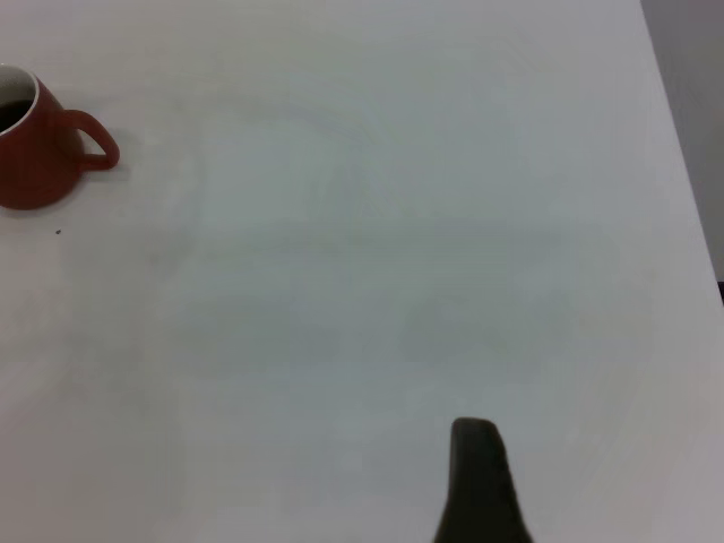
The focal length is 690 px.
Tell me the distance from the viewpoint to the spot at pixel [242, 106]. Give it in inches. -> Depth: 25.3 inches.
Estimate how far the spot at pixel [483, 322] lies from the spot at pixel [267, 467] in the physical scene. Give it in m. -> I'd say 0.195 meters.
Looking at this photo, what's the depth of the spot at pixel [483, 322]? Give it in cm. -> The camera is 53.2 centimeters from the spot at pixel [483, 322].
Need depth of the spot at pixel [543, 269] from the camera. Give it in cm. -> I'd say 55.6 centimeters.
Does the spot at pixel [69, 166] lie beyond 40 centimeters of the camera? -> yes
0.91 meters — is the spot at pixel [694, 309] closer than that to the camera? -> yes
